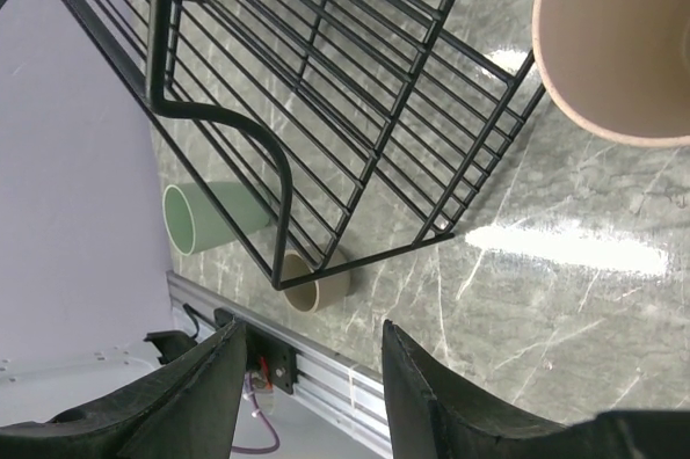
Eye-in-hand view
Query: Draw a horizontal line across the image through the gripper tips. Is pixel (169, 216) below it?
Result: no
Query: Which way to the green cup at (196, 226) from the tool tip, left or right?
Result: left
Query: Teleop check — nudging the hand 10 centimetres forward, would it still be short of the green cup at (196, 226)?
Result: yes
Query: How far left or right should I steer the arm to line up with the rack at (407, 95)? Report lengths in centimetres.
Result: right 3.9
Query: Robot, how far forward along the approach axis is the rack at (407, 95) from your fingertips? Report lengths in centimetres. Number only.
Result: 10.2
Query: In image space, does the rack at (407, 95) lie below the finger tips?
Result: no
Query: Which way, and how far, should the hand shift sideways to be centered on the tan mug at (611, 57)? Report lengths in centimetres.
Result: right 11.9
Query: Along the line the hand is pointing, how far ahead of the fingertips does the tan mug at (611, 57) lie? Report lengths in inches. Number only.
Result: 4.1
